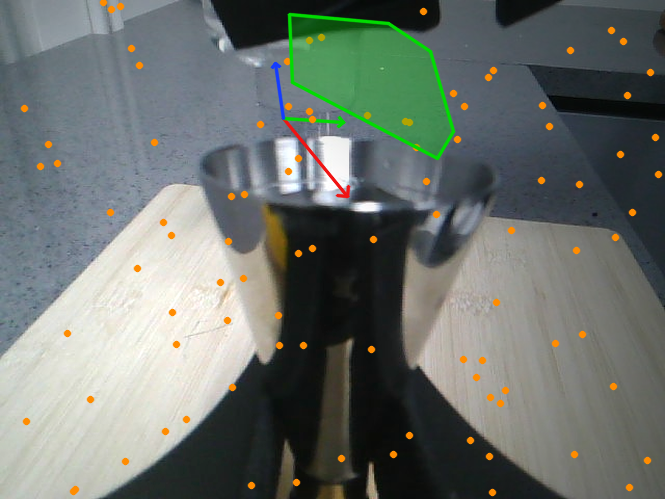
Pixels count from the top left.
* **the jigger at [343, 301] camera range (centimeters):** 6
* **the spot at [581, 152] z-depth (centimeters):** 45
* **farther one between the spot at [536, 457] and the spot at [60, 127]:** spot at [60, 127]
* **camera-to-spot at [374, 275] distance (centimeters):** 6
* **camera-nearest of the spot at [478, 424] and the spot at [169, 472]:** spot at [169, 472]
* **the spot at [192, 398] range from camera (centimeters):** 19
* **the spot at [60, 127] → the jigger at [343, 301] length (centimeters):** 46
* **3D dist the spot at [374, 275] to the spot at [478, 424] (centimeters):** 14
